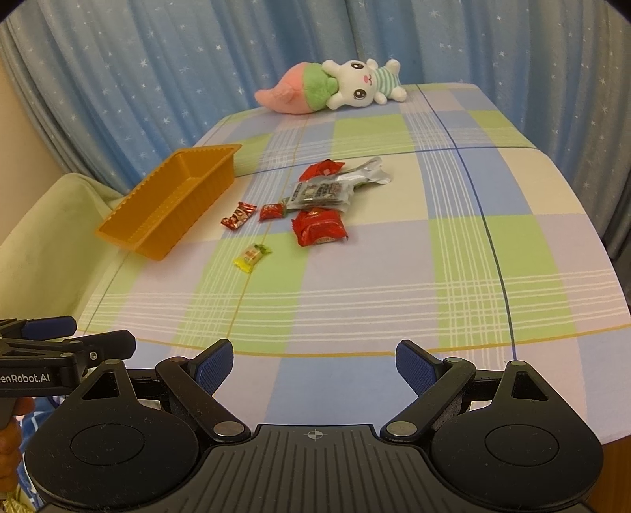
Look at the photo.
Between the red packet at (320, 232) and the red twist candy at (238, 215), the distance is 15.1 centimetres.
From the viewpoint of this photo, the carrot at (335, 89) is 59.5 centimetres away.
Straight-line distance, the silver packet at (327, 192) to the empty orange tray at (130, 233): 42.0 centimetres.
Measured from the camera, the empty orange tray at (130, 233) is 51.7 centimetres away.
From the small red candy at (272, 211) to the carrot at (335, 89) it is 40.2 centimetres.
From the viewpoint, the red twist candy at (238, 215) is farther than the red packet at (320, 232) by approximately 7.9 centimetres.
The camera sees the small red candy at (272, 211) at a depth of 41.4 centimetres.
